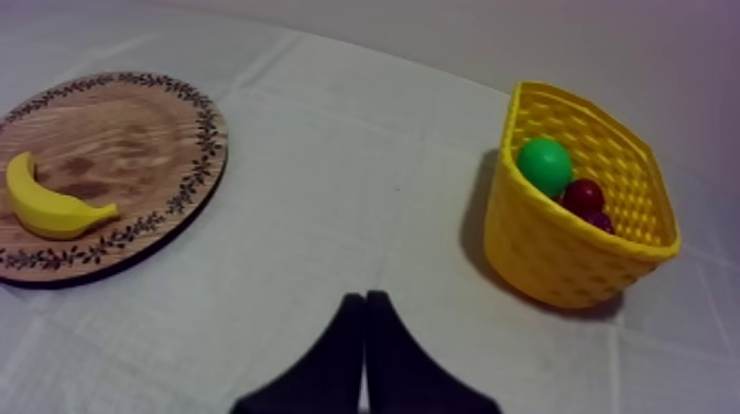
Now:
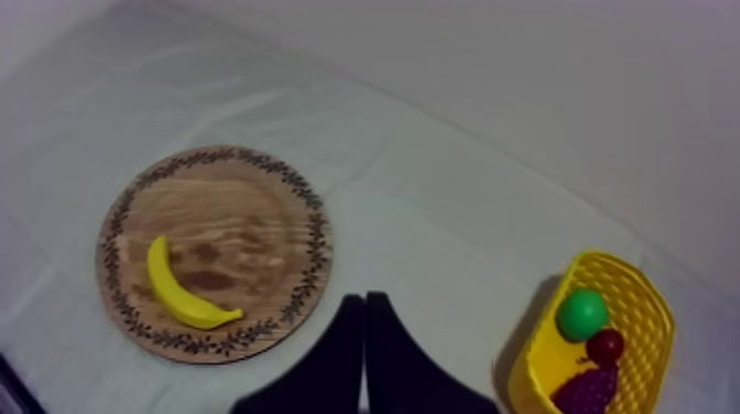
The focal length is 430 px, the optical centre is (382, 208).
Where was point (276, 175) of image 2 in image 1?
[159, 87]
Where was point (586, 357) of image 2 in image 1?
hidden
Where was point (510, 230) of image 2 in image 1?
[431, 113]
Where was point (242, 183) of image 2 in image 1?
[121, 101]
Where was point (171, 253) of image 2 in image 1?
[37, 171]
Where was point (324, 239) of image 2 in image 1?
[216, 130]
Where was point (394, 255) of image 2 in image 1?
[303, 141]
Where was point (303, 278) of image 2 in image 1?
[193, 167]
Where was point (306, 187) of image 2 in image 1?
[193, 91]
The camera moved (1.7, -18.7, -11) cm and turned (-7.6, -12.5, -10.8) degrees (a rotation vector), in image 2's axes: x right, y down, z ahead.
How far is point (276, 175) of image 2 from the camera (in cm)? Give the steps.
Match in image 1: (159, 87)
Lens distortion: too large to triangulate
Estimated depth ≈ 55.2 cm
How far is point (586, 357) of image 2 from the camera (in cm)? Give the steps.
Match in image 1: hidden, so can't triangulate
Estimated depth ≈ 48.1 cm
